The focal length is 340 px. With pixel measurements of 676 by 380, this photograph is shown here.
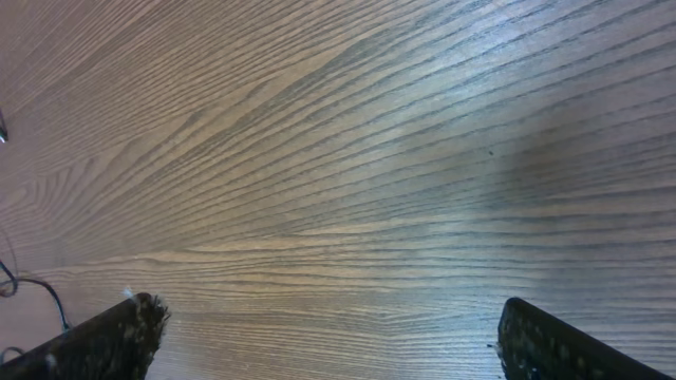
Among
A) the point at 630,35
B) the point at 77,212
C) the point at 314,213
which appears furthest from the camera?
the point at 77,212

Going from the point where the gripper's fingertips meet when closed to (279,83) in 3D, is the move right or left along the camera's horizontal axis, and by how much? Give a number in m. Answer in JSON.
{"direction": "left", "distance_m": 0.041}

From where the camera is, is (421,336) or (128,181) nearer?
(421,336)

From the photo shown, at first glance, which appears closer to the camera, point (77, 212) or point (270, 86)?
point (270, 86)

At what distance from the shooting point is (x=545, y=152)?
18.8cm

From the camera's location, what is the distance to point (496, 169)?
201 millimetres

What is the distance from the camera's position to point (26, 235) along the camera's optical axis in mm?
509

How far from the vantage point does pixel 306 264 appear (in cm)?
28.1

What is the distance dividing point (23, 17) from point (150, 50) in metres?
0.21

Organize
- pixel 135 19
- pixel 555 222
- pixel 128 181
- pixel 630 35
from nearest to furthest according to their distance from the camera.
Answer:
pixel 630 35 → pixel 555 222 → pixel 135 19 → pixel 128 181

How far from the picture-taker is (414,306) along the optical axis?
0.25 meters

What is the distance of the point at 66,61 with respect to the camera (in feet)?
1.19

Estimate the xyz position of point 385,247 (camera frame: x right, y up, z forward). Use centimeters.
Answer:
(3.6, -4.2, 24.6)

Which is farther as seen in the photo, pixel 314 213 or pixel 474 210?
pixel 314 213

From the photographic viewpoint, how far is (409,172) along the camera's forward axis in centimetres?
22.5

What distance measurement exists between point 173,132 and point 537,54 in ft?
0.95

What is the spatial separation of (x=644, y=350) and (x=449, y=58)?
19.7cm

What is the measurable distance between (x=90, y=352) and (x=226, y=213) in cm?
24.7

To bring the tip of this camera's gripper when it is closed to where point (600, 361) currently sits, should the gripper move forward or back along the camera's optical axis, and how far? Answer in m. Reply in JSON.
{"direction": "back", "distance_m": 0.033}

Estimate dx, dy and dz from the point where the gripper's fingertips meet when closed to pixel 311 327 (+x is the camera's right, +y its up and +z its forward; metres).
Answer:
(-0.021, -0.086, 0.202)

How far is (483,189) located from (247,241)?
0.20 m

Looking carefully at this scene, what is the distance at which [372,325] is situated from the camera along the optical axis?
0.879 feet

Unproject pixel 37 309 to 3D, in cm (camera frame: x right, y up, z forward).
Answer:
(-48.7, -19.9, 55.6)

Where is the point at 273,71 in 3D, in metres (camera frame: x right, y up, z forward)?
(-0.046, 0.087, 0.252)

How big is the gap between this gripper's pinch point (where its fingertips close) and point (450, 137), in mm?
149

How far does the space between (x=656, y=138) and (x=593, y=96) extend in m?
0.04

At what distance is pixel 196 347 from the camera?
15.03 inches
